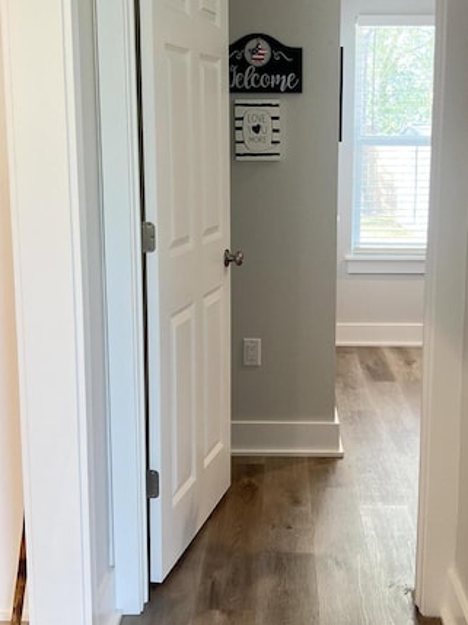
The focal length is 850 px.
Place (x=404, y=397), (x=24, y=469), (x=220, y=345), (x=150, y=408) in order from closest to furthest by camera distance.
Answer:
(x=24, y=469)
(x=150, y=408)
(x=220, y=345)
(x=404, y=397)

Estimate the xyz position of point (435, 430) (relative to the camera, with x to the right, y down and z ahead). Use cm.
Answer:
(58, 34, 243)

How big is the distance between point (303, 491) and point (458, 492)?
3.58 ft

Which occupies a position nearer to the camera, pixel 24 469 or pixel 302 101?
pixel 24 469

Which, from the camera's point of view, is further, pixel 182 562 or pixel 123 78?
pixel 182 562

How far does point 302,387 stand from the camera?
3.79 m

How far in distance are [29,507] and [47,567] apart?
163mm

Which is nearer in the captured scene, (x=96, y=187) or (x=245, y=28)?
(x=96, y=187)

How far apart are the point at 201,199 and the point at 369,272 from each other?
319 centimetres

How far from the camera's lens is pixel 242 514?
3.24 m

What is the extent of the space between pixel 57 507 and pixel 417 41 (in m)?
4.45

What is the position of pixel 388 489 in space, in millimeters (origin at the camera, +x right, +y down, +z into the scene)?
(639, 730, 3472)

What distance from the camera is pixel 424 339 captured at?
2.45m

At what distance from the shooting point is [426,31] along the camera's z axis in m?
5.59

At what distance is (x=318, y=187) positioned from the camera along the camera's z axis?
3643 mm

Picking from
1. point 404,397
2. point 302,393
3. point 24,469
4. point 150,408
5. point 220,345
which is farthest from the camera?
point 404,397

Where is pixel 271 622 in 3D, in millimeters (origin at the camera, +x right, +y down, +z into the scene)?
(115, 919, 2523)

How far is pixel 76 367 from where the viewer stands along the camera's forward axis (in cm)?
214

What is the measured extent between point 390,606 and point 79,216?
4.96 feet

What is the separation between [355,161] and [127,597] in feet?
12.9

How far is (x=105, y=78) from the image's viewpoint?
228cm

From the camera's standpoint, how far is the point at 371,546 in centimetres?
299

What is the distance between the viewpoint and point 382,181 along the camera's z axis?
585 cm
